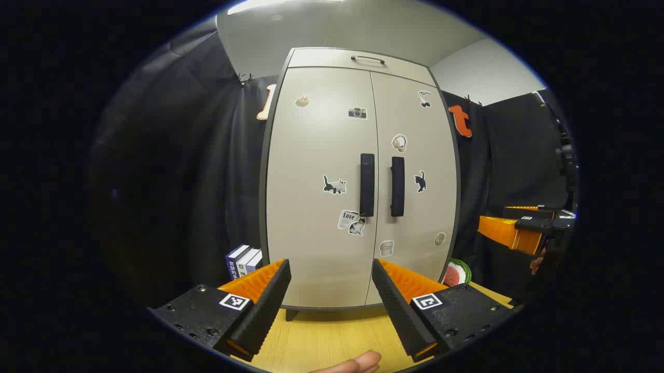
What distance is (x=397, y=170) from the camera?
13.61 inches

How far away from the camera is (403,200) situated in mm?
347

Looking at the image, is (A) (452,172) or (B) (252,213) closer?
(A) (452,172)

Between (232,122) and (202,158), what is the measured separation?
33.9 centimetres

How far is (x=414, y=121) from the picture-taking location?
0.37 metres

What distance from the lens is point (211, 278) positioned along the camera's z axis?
19.78 inches

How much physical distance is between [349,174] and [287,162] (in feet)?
0.46

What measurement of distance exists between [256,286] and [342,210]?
0.926 ft

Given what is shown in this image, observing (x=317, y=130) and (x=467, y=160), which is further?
(x=467, y=160)

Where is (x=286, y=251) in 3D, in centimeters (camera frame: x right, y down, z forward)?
(-10.4, 16.7, 35.2)

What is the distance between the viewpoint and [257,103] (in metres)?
0.78

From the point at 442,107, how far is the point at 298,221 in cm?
56.9

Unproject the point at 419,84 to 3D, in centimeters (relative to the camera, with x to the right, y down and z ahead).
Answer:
(28.7, -38.4, 37.7)

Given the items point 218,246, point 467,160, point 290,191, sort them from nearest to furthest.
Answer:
1. point 290,191
2. point 218,246
3. point 467,160

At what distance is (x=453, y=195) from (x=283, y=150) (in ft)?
1.55

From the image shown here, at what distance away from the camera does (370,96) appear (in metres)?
0.36

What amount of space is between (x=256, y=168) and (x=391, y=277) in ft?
2.66

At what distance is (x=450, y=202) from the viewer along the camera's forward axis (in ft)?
1.25

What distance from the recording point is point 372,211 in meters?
0.33

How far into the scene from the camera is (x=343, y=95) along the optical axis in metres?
0.36

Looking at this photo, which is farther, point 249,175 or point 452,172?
point 249,175

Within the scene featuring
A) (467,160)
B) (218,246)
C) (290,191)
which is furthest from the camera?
(467,160)

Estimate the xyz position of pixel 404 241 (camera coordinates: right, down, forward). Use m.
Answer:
(0.187, 0.155, 0.375)
